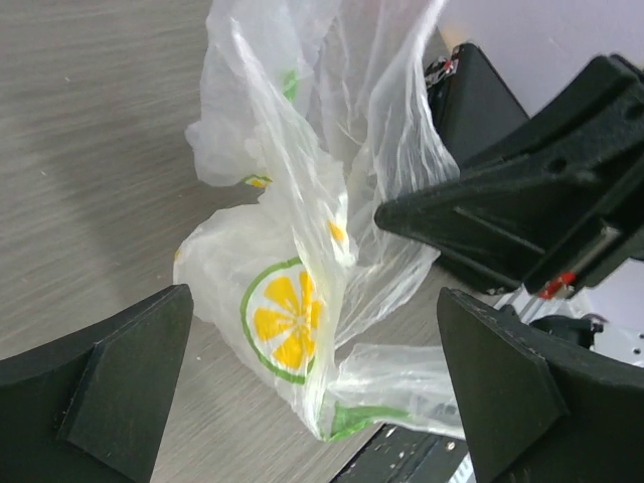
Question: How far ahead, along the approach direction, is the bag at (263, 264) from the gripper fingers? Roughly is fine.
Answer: 5 cm

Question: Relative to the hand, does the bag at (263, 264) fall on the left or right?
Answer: left

